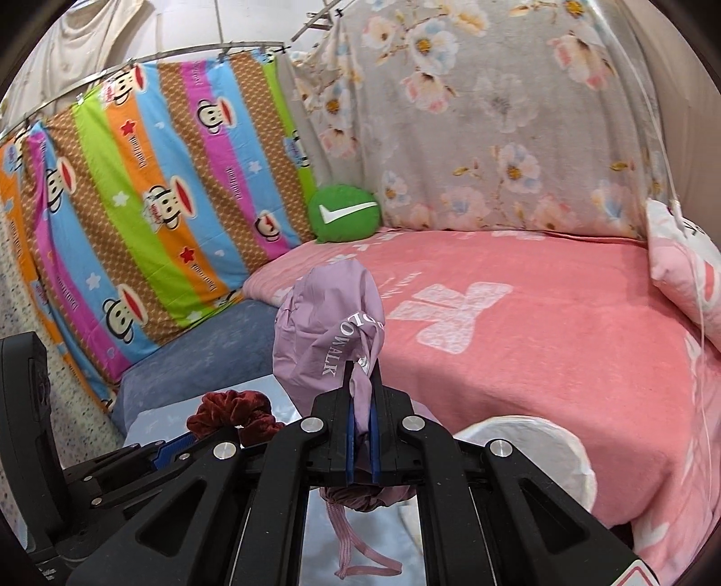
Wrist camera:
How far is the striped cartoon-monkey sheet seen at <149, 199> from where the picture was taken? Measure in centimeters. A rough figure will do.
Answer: 76 cm
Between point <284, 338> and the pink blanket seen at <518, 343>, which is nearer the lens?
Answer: point <284, 338>
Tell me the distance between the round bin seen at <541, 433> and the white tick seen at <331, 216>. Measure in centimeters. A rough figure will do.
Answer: 122 cm
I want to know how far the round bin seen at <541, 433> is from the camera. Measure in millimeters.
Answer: 314 mm
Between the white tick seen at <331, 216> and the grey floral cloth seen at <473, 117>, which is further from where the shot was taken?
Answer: the white tick
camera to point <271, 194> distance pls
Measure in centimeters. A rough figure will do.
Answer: 116 cm
